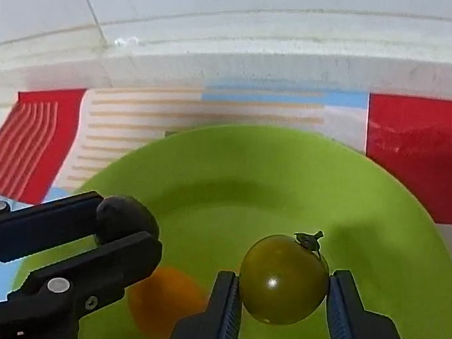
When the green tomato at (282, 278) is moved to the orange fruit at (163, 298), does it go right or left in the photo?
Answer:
Left
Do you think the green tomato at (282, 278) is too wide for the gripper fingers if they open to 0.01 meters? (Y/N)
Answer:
Y
